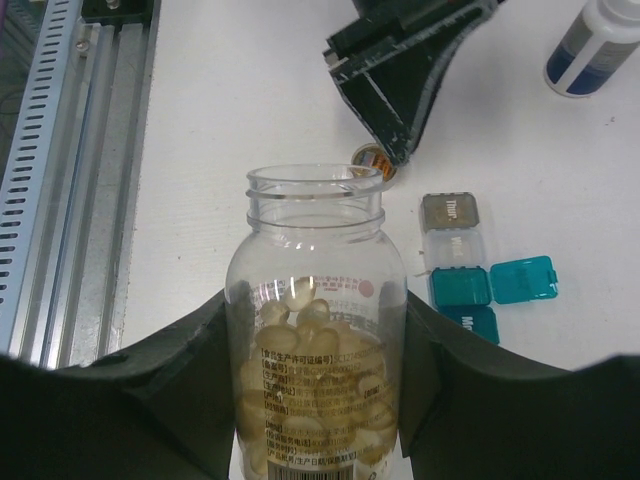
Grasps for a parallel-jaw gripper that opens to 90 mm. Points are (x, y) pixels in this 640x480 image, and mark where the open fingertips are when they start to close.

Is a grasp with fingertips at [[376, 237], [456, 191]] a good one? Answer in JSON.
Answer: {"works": false, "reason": "slips"}

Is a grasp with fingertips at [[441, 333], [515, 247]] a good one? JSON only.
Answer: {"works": true}

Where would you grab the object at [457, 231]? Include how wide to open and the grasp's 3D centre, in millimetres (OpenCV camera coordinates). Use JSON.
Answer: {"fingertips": [[409, 295], [493, 239]], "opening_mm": 79, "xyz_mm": [98, 18, 291]}

